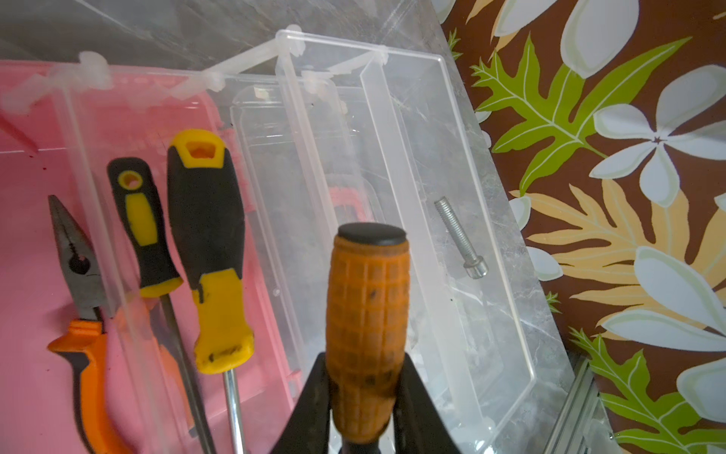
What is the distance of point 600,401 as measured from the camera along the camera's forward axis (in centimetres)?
48.6

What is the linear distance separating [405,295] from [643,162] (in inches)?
18.25

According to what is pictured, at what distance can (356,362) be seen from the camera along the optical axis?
7.2 centimetres

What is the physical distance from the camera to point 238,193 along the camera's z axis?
12.7 cm

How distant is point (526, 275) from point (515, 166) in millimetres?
186

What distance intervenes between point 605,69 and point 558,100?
0.06 metres

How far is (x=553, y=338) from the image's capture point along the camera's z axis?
44.7cm

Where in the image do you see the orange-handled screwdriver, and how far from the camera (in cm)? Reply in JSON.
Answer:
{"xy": [367, 314], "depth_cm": 7.0}

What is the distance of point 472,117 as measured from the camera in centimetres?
42.3

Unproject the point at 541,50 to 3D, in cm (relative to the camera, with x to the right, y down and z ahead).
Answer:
(27.1, -24.4, 38.3)

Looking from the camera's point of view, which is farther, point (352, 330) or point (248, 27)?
point (248, 27)

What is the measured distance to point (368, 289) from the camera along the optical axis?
0.228 ft

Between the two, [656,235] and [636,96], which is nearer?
[636,96]

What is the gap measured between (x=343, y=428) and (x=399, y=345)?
24 mm

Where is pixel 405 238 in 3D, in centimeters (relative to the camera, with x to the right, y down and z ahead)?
(1.3, 0.4, 7.4)

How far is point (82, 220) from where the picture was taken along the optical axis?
0.548 feet

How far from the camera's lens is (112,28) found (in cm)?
19.3

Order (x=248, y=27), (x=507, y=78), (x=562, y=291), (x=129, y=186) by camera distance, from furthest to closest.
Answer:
(x=562, y=291)
(x=507, y=78)
(x=248, y=27)
(x=129, y=186)
